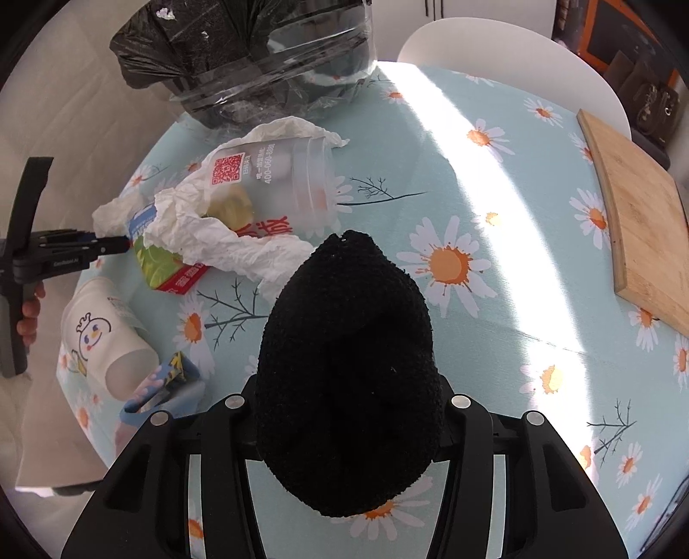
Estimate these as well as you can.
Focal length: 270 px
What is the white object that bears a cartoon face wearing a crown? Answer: It is a disposable cup lying on its side.
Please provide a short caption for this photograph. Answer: Gripper above a cluttered floral tablecloth
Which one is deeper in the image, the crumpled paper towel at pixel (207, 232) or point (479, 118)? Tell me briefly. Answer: Point (479, 118).
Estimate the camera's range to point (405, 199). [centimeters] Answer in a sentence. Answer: It's about 17.6 cm away.
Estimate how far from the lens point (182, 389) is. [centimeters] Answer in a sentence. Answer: Its depth is about 12.6 cm.
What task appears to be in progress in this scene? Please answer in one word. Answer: Cleaning
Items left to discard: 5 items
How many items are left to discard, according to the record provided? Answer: 5 items
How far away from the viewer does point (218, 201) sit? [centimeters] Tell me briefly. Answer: Around 13.3 cm.
